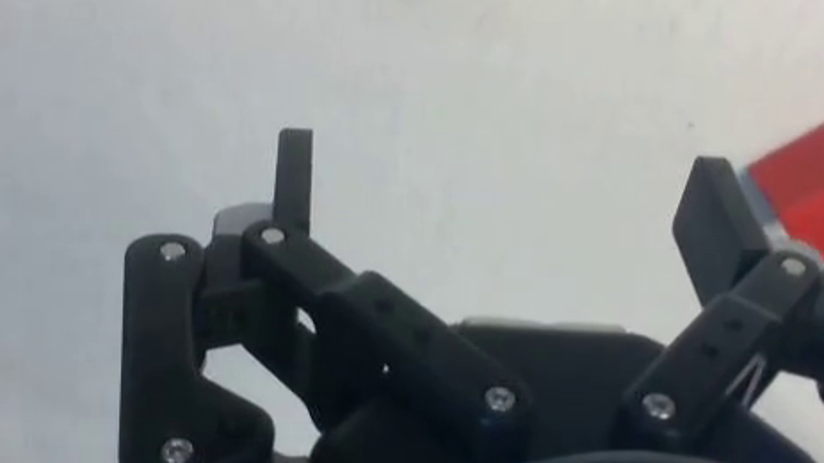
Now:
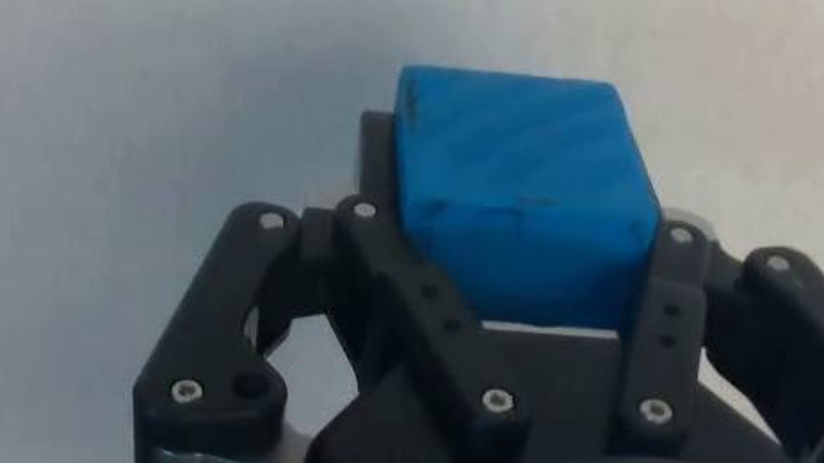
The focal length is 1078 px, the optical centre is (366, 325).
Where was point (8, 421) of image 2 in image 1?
[22, 189]
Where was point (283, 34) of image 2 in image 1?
out of view
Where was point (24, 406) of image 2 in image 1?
[38, 176]
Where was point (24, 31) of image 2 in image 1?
out of view
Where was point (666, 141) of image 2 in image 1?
out of view
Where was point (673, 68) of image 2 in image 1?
out of view
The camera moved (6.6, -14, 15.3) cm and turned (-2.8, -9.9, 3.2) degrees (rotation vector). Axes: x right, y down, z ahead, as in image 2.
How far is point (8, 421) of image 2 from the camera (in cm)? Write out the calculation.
Same point in image 1: (22, 189)
Lens distortion: small
Without the rotation = (22, 189) rotated by (2.8, 9.9, -3.2) degrees = (209, 155)
Parallax in y = 155 - 421 = -266 px
Pixels from centre = 155 - 325 = -170 px
Depth = (focal length * move down - pixels from centre * move ahead) / parallax = (1078 * (-14) - (-170) * 15.3) / (-266) = (-15092 - (-2601)) / (-266) = -12491 / (-266) = 47.0 cm
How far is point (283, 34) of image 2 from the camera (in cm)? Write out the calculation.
Same point in image 1: out of view, so can't triangulate
Estimated depth ≈ 34.2 cm
